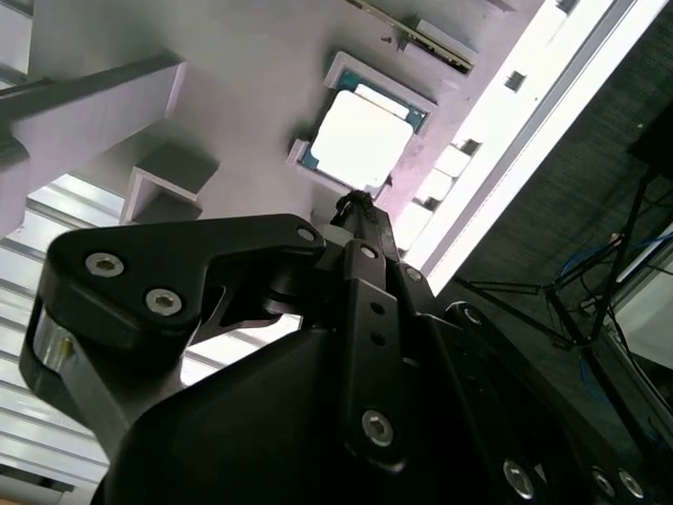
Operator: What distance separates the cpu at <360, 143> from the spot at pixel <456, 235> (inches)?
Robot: It comes to 3.7 inches.
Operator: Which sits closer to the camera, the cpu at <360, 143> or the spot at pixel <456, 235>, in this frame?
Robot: The cpu at <360, 143>, by the look of it.
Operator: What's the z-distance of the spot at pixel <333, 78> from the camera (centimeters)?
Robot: The depth is 20.2 centimeters.
